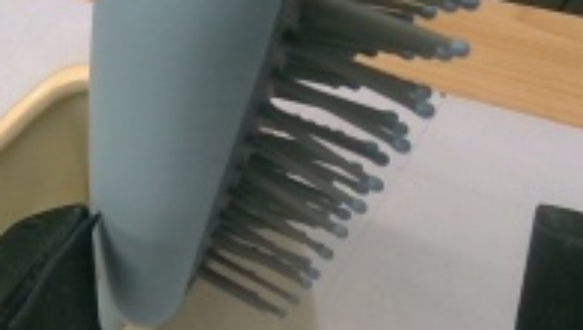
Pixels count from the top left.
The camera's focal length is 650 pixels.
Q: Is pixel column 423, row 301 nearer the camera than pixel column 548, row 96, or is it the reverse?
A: pixel column 423, row 301
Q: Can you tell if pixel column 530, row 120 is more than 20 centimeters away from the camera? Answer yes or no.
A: yes
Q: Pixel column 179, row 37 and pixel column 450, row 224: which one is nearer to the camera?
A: pixel column 179, row 37
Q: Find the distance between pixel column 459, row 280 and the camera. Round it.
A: 25 centimeters
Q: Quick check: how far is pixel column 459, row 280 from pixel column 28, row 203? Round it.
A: 16 centimeters
